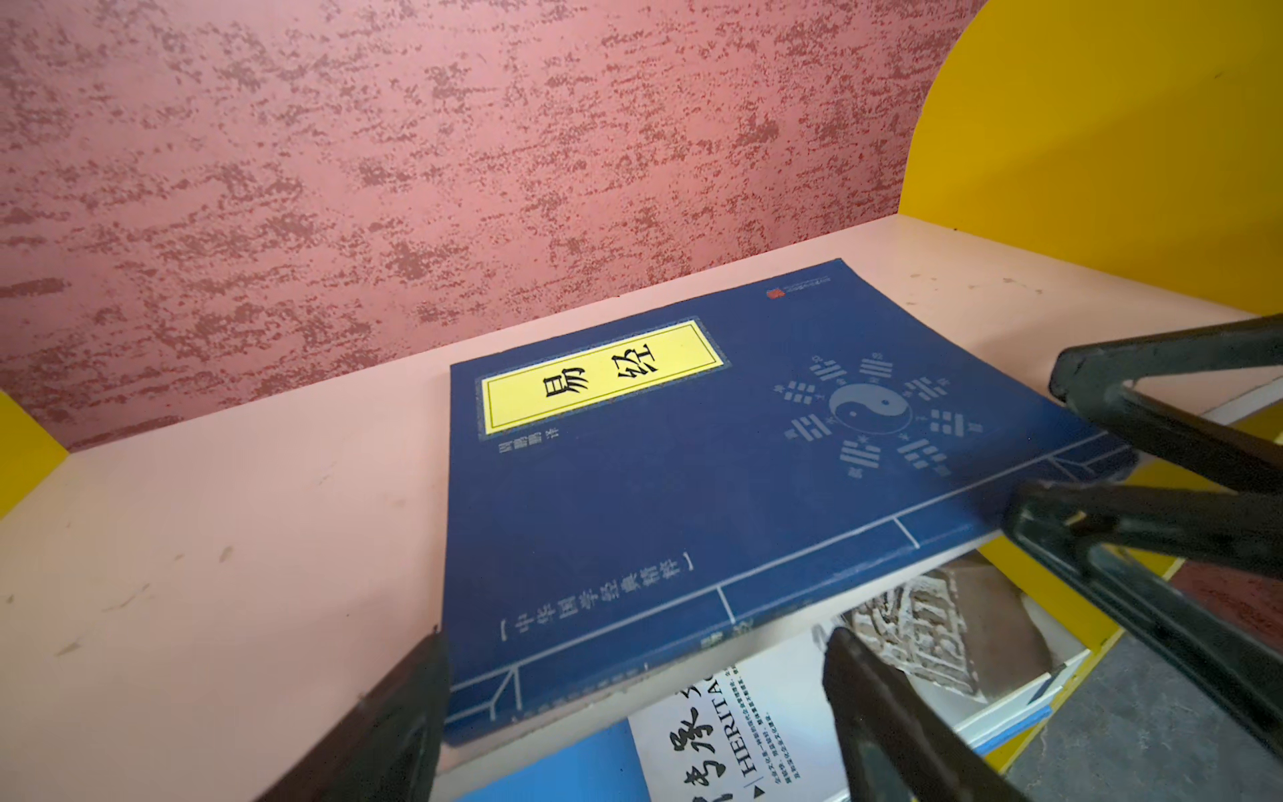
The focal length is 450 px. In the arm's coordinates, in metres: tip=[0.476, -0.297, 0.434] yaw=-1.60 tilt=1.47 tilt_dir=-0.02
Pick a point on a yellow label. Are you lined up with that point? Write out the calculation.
Yellow label: pixel (602, 376)
Where the gripper would land if lowered vertically: (639, 664)
Error right in the picture ≈ -0.012 m
Error up in the picture ≈ 0.099 m
Picture right, in the arm's axes = (cos(yaw), sin(yaw)) = (cos(-1.60), sin(-1.60)) = (-0.029, -1.000)
Picture up, in the arm's axes = (-sin(yaw), cos(yaw)) = (1.000, -0.029)
Move = error right · picture right + error up · picture up = -0.012 · (-0.029, -1.000) + 0.099 · (1.000, -0.029) = (0.099, 0.009) m
Target = tip + move = (0.476, -0.297) + (0.099, 0.009) = (0.575, -0.288) m
Distance to move = √(0.099² + 0.009²) = 0.099 m
Lined up (within 0.02 m)? 0.099 ≥ 0.02, so no
